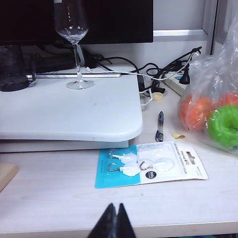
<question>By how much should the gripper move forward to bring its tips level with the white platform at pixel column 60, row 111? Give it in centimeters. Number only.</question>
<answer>33.6</answer>
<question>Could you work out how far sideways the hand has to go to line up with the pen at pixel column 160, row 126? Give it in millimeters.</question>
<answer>right 53</answer>
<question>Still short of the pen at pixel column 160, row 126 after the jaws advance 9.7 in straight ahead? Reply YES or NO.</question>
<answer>YES</answer>
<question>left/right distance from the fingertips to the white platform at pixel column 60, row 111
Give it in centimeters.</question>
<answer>left 15.7</answer>
